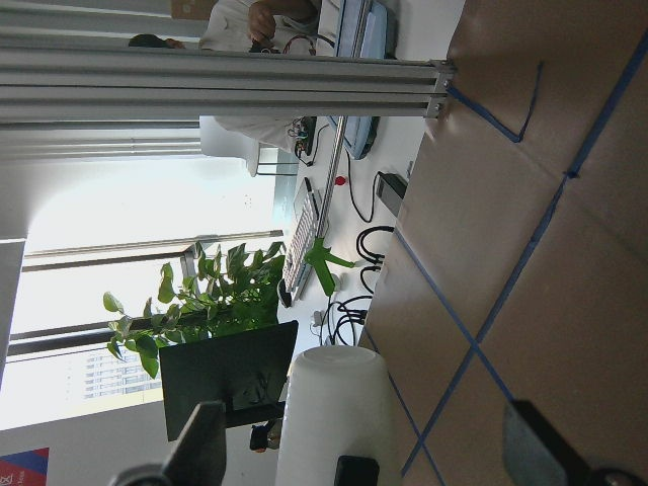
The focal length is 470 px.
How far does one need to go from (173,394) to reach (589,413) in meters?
0.941

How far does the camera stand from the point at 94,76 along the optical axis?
0.439 metres

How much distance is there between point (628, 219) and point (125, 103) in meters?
0.468

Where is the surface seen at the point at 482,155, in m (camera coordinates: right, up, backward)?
(0.180, 0.101, -0.542)

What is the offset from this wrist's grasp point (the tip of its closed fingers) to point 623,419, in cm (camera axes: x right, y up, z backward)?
(24.7, -9.6, -24.7)

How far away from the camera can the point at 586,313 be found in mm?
432

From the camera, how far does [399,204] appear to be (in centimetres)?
82.1

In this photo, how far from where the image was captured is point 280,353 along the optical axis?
3.804 ft

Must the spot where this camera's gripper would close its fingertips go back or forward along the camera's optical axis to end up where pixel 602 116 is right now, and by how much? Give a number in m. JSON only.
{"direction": "forward", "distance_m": 0.238}

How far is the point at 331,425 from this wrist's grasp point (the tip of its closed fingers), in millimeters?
94

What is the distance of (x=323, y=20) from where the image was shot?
3.762 feet

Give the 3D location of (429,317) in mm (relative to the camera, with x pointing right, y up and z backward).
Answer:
(150, -108, -682)

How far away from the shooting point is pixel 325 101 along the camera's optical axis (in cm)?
53.5

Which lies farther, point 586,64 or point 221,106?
point 221,106

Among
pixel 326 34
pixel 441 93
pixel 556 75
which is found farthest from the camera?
pixel 326 34

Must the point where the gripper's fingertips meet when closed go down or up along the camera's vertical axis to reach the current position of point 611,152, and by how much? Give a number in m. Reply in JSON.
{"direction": "up", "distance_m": 0.134}

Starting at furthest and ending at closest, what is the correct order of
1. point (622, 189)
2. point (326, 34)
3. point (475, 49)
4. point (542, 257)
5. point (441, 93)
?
point (326, 34) > point (441, 93) > point (475, 49) > point (542, 257) > point (622, 189)

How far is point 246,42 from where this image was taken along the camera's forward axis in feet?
4.850

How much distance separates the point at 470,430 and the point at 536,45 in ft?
1.532

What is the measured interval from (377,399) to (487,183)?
1.193 feet

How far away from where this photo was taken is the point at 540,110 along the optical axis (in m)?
0.459

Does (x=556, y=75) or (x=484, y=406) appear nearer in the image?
(x=556, y=75)

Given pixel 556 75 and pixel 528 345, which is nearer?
pixel 556 75

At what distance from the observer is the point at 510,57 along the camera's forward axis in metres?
0.486

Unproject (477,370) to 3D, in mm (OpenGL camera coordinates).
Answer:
(189, -159, -590)

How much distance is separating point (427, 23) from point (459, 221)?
1.149 ft

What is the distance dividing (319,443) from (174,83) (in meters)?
0.373
